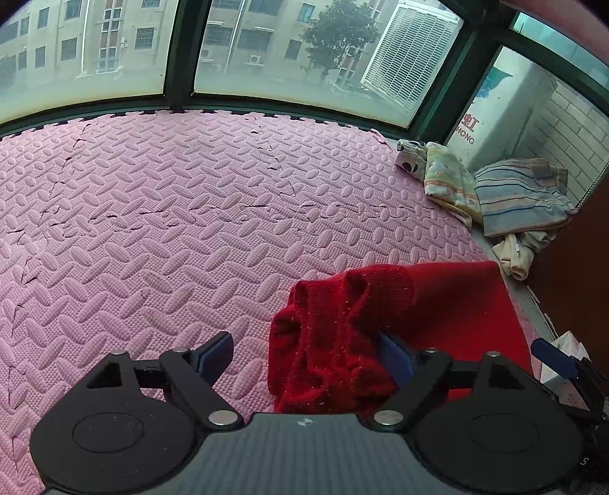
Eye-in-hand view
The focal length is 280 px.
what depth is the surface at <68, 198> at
22.7 centimeters
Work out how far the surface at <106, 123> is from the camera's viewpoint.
33.4 centimeters
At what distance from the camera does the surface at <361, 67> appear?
50.8 centimeters
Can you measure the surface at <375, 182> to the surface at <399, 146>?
13.1 centimeters
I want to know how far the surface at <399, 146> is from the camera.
48.5 centimeters
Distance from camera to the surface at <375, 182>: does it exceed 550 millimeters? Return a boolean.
False
